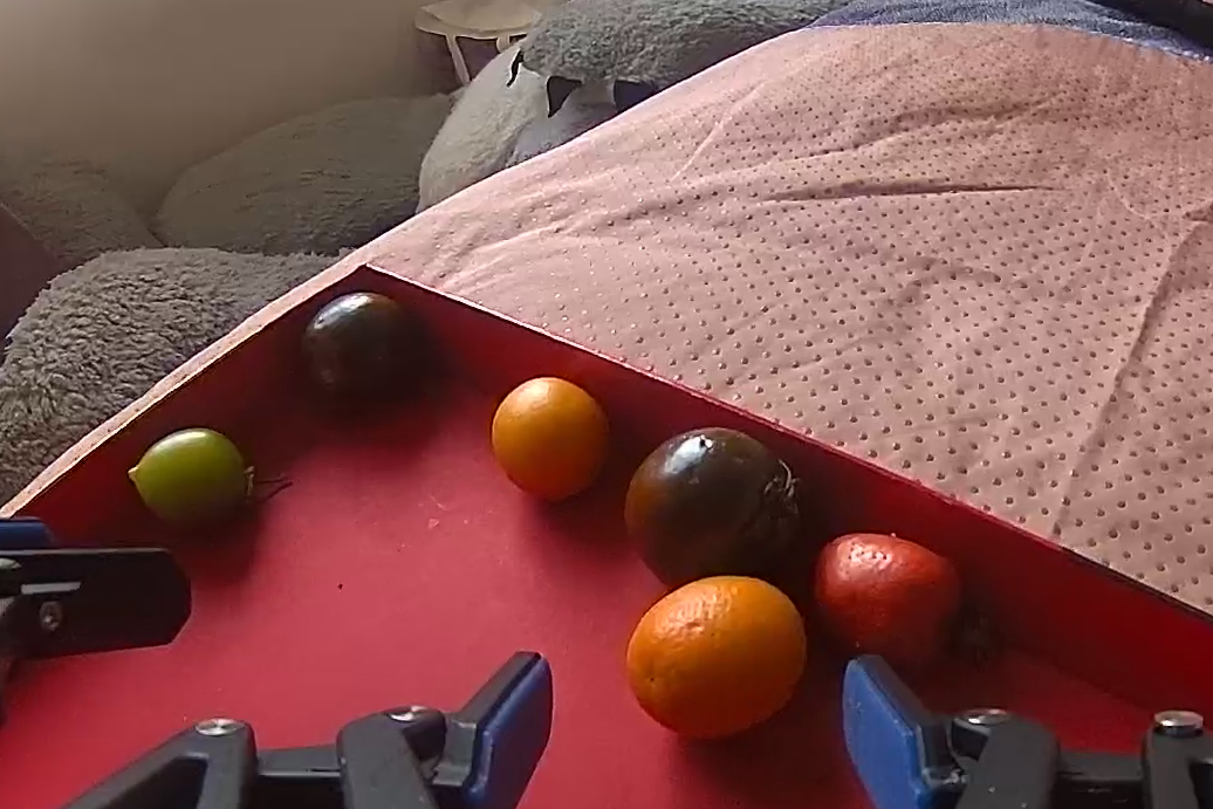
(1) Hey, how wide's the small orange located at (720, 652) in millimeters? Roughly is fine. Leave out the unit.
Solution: 36
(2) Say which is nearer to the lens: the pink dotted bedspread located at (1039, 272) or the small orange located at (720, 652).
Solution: small orange
